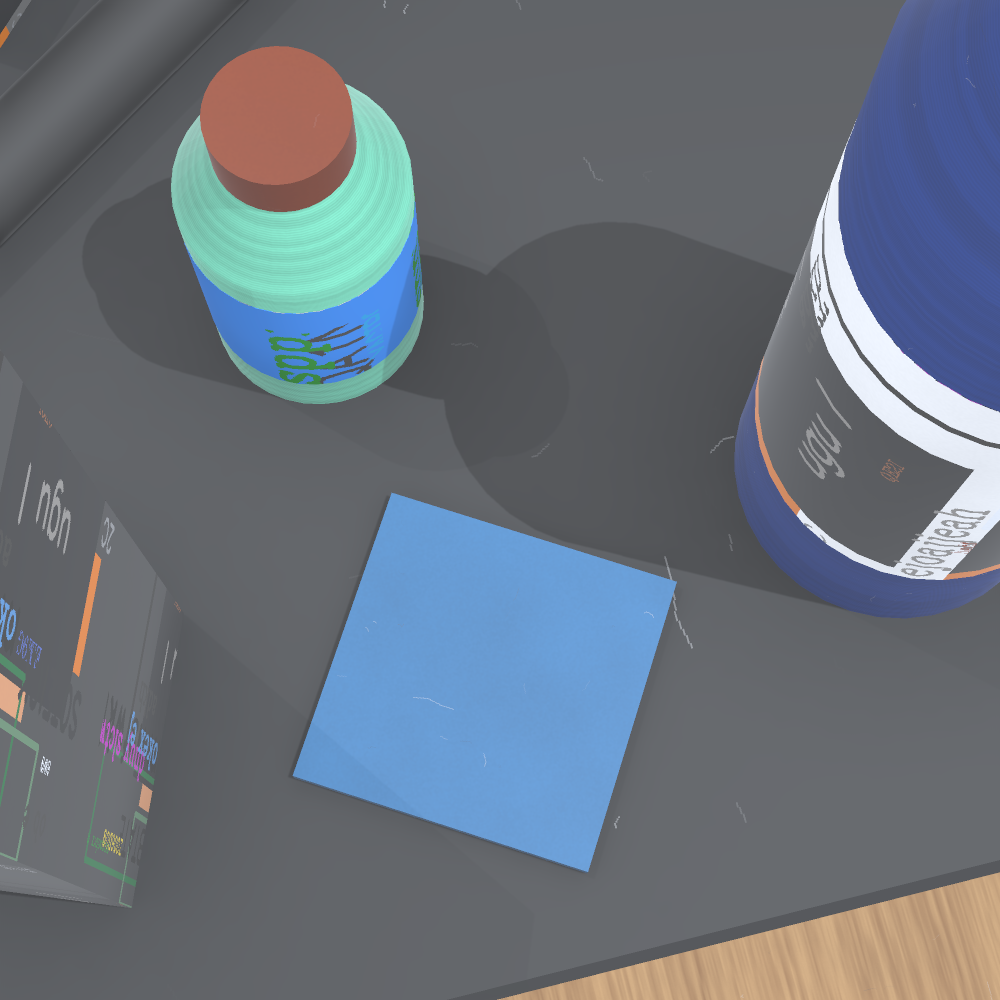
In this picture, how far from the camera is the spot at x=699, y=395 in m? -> About 0.487 metres
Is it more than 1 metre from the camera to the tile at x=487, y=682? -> No
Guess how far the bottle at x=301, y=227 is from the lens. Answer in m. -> About 0.405 metres
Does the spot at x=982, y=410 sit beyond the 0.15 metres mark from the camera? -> Yes
